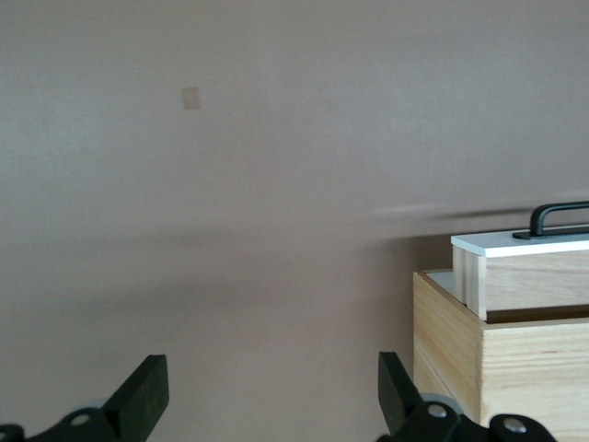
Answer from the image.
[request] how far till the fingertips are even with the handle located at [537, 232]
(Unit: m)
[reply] In the pointing direction, the distance still to close between the jaws and the handle located at [537, 232] is 0.221 m.
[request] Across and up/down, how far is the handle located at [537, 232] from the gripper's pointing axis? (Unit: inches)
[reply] In the end effector's frame, pointing the fingers straight at the handle located at [537, 232] calls for a shift of 10.5 in to the right and 1.4 in up.
